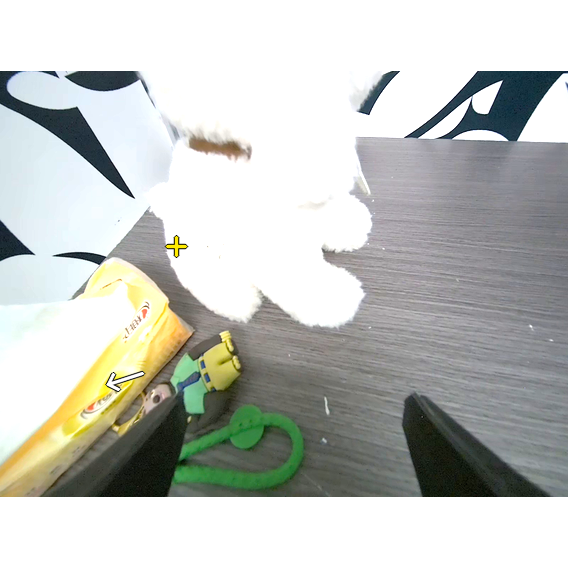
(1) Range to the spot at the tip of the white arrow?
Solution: I'd estimate 5.9 inches.
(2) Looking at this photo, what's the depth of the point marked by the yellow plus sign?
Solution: The point marked by the yellow plus sign sits about 6.5 inches away.
